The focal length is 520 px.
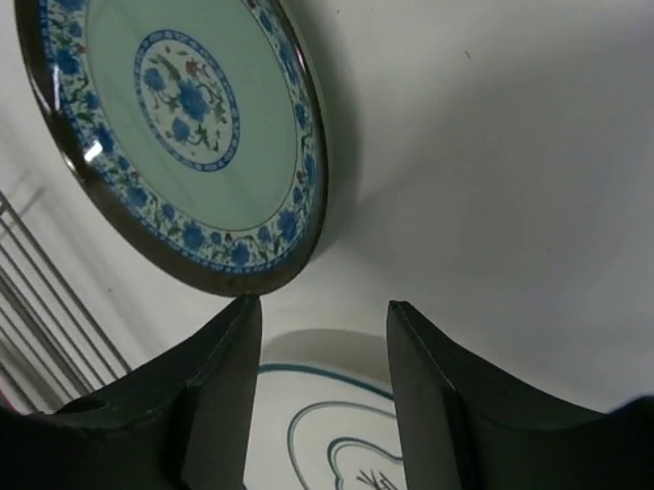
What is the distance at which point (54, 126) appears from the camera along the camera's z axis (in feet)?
0.749

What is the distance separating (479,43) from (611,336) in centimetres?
8.8

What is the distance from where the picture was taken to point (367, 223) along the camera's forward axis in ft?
0.566

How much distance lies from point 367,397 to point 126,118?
0.507ft

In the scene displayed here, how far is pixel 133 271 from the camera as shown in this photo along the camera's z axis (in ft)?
0.929

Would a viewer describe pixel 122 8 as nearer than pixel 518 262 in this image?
No

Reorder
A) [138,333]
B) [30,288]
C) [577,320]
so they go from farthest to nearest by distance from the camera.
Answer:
[30,288], [138,333], [577,320]

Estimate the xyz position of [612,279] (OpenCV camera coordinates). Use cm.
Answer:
(7.5, 0.9, 13.5)

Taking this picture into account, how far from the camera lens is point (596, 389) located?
15.4 centimetres

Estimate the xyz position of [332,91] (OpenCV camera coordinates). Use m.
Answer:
(0.002, -0.046, 0.155)

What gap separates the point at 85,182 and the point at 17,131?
0.078 meters

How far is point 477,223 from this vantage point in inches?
5.88

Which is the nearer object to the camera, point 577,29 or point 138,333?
point 577,29

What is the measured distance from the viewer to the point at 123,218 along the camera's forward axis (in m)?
0.238

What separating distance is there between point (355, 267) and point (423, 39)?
0.272ft

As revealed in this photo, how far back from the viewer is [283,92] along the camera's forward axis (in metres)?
0.165

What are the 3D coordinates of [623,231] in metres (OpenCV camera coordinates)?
(0.074, -0.003, 0.127)

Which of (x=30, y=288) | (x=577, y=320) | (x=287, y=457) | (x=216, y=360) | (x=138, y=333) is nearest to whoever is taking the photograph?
(x=216, y=360)

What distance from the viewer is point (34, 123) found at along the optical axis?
0.866ft

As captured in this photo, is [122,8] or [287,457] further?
[287,457]

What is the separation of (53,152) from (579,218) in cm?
25.2

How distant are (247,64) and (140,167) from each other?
0.085 m

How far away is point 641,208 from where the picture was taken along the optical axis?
122 mm
